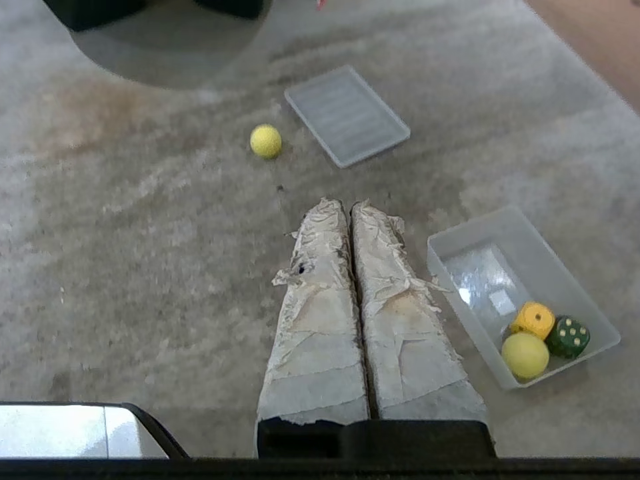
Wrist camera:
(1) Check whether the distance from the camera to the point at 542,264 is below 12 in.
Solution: no
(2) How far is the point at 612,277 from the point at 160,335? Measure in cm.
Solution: Around 78.9 cm.
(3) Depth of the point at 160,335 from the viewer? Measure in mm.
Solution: It's roughly 731 mm from the lens.
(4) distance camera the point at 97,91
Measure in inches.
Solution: The point at 97,91 sits about 42.0 in away.
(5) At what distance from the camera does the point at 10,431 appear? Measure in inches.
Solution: 16.8 in or so.
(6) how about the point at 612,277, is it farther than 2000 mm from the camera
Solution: no
